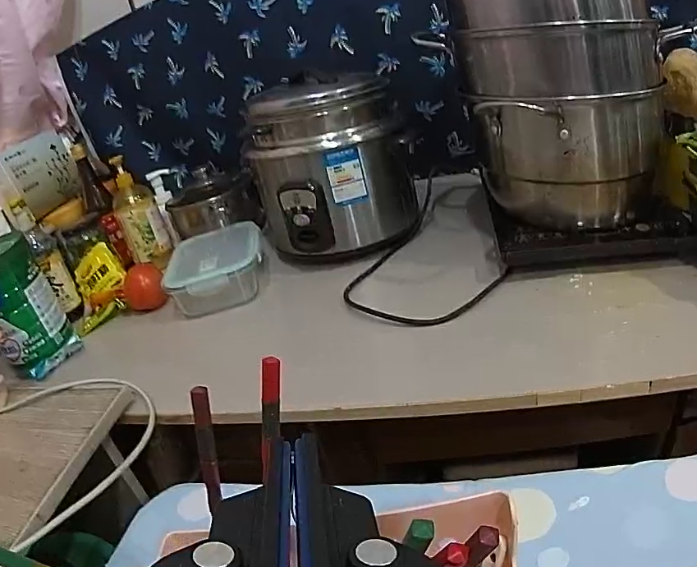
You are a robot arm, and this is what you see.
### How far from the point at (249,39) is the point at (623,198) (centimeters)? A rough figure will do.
Approximately 71 cm

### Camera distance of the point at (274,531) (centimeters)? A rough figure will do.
Approximately 8 cm

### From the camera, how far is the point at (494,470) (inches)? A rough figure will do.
Approximately 24 in

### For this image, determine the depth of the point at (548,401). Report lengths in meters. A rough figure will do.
Approximately 0.44 m

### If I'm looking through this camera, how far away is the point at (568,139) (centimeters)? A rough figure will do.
Approximately 53 cm

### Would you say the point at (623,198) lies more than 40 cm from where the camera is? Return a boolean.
True

